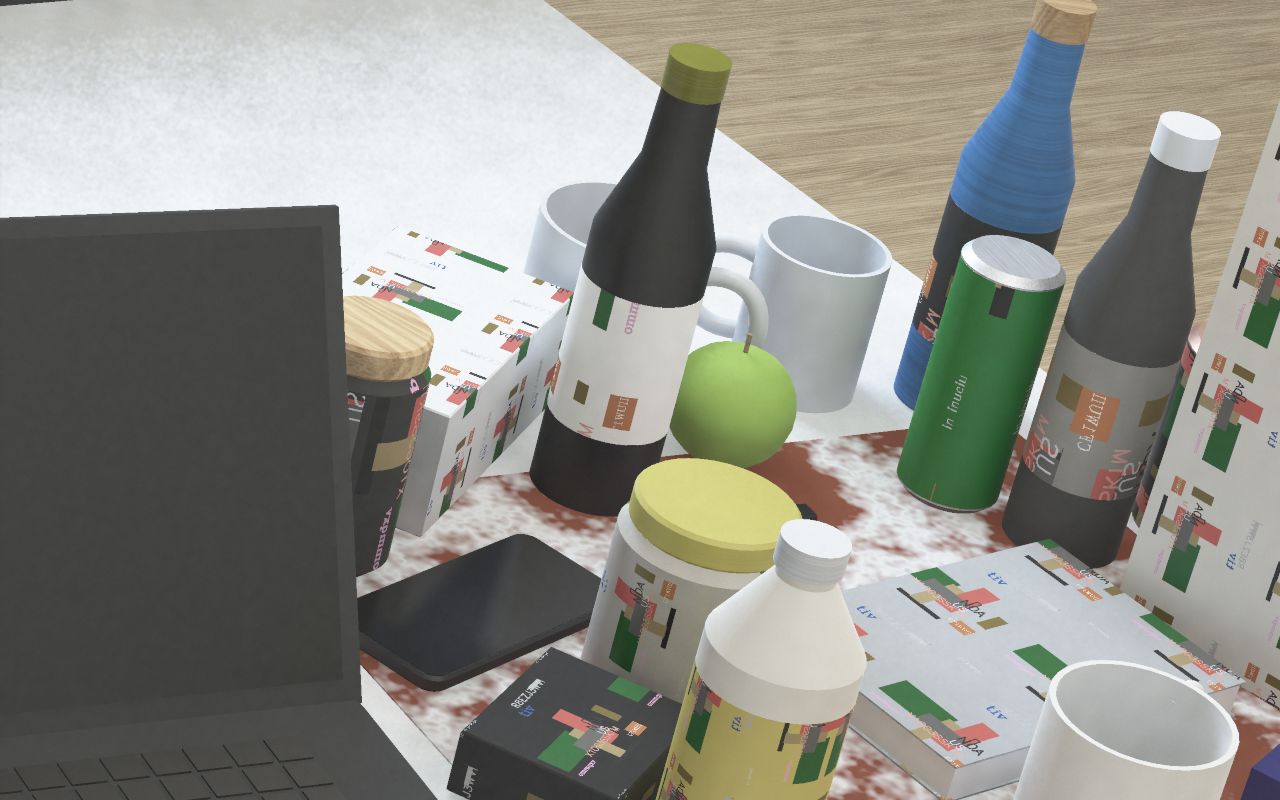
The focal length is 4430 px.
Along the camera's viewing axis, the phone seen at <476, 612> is 6.6 feet out.
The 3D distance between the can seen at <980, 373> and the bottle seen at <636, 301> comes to 0.7 feet.
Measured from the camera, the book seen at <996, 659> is 6.7 feet away.
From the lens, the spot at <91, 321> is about 6.0 feet away.
